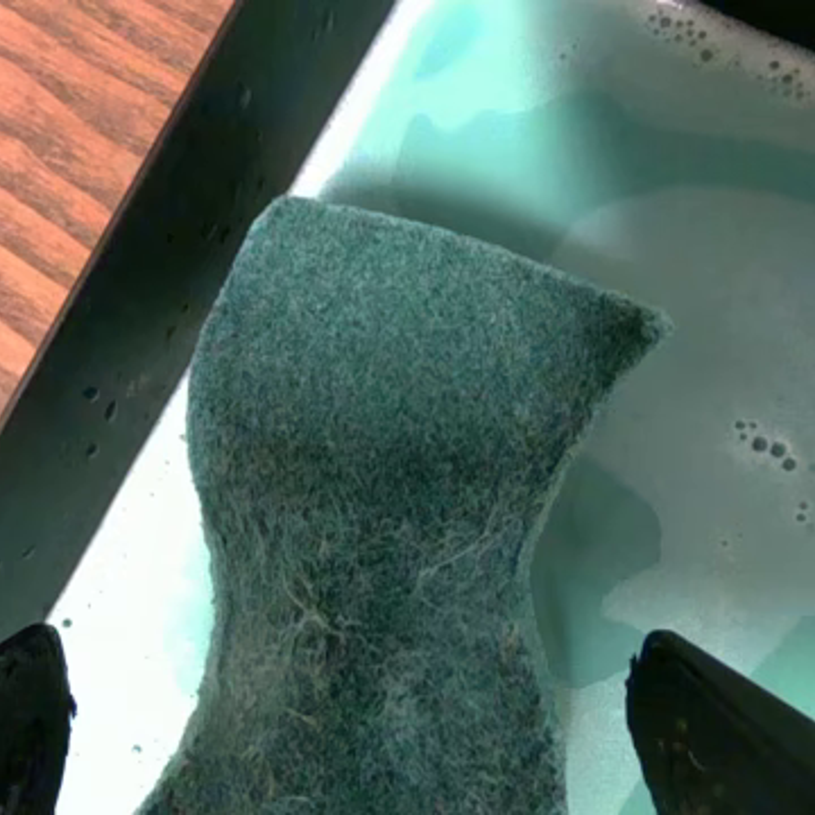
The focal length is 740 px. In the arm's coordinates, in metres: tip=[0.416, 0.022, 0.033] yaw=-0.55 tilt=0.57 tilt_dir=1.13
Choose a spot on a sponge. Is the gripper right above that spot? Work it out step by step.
Sponge: pixel (413, 361)
Where the gripper would land: (344, 663)
Offset right in the image ≈ 0.009 m
Offset up in the image ≈ 0.041 m
Image right, in the arm's axes = (cos(yaw), sin(yaw)) = (cos(-0.55), sin(-0.55)) = (0.853, -0.523)
Image up, in the arm's axes = (-sin(yaw), cos(yaw)) = (0.523, 0.853)
Move = offset right × image right + offset up × image up = 0.009 × (0.853, -0.523) + 0.041 × (0.523, 0.853) = (0.029, 0.030) m
New position = tip + move = (0.416, 0.022) + (0.029, 0.030) = (0.445, 0.052) m
Length of the move = √(0.029² + 0.030²) = 0.042 m
Lined up (within 0.02 m)? 0.042 ≥ 0.02, so no
